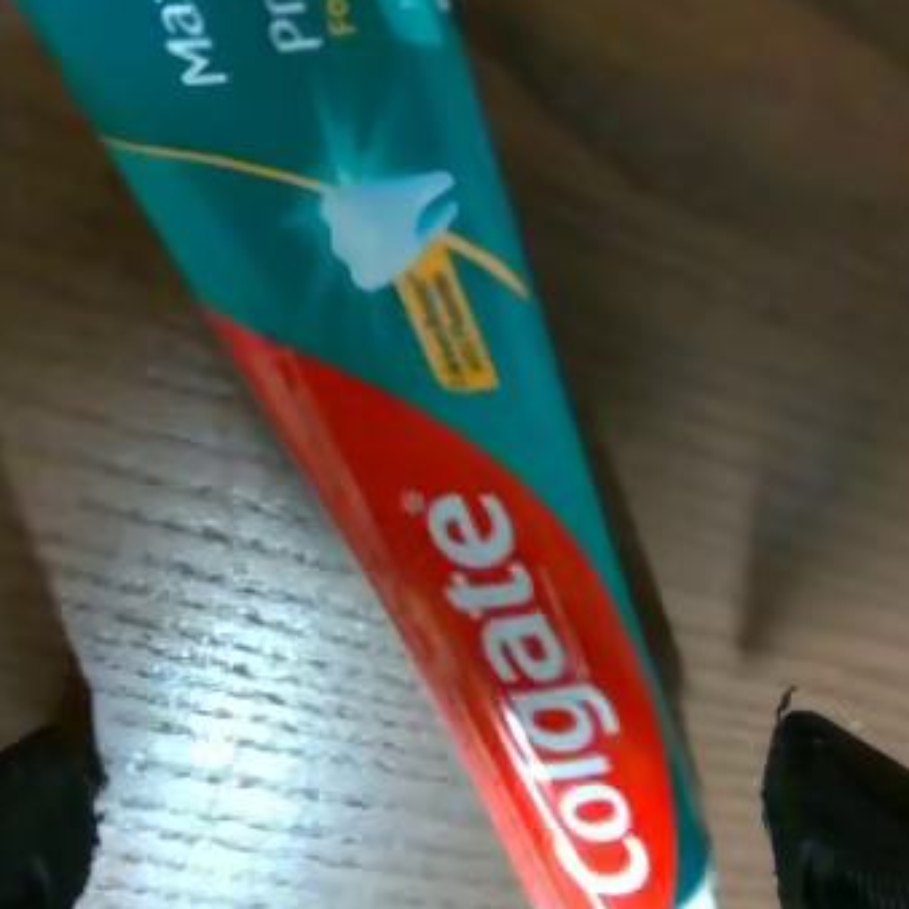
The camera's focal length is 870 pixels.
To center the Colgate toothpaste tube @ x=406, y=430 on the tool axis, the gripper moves 0.001 m to the right and 0.043 m up.
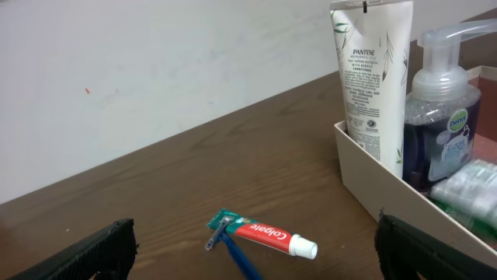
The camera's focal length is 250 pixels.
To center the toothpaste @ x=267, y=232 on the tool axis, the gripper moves 0.019 m to the right and 0.140 m down.
